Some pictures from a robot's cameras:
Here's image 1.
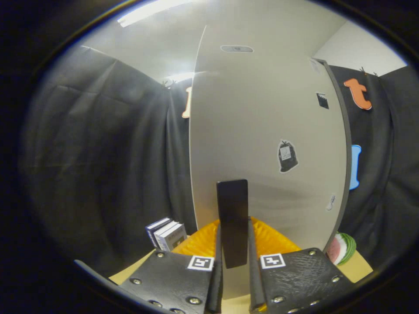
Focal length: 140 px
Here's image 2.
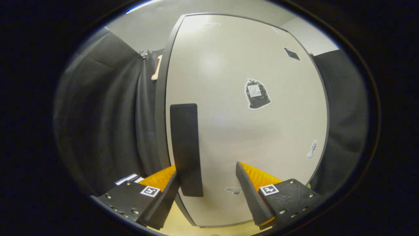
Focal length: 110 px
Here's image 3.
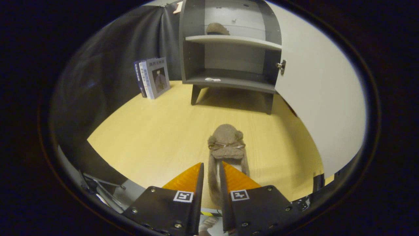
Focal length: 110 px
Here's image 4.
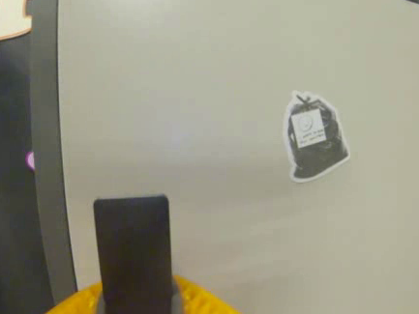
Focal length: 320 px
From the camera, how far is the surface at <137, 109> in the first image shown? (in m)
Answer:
0.816 m
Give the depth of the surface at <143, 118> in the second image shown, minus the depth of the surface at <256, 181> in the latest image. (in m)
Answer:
0.545 m
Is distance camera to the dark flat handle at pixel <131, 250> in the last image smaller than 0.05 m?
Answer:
Nope
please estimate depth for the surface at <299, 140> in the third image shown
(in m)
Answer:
0.298 m
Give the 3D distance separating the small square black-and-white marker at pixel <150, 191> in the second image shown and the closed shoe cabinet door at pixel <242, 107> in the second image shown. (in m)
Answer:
0.179 m
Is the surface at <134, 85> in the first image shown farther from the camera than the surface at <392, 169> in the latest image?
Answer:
Yep
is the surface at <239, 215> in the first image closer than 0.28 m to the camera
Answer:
Yep
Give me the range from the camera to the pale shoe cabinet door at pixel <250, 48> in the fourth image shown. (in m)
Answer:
0.159 m
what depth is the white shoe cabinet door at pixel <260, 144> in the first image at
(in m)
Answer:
0.146 m
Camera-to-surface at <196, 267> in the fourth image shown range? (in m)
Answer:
0.157 m
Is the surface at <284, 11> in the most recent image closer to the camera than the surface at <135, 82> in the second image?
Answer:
Yep
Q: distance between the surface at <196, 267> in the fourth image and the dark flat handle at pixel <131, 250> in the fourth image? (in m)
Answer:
0.054 m
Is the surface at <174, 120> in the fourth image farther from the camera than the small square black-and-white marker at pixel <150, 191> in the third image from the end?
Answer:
Yep
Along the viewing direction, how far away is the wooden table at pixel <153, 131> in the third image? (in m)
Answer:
0.342 m
